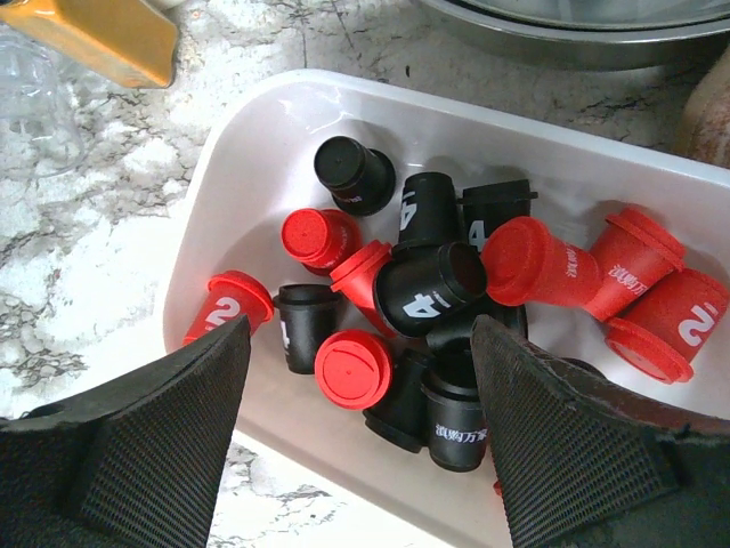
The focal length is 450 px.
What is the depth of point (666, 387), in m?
0.20
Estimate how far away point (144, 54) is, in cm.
26.2
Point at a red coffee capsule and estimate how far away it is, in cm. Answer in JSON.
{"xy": [667, 325], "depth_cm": 17.4}
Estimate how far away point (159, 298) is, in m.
0.21
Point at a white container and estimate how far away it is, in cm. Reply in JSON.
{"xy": [254, 171], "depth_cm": 23.0}
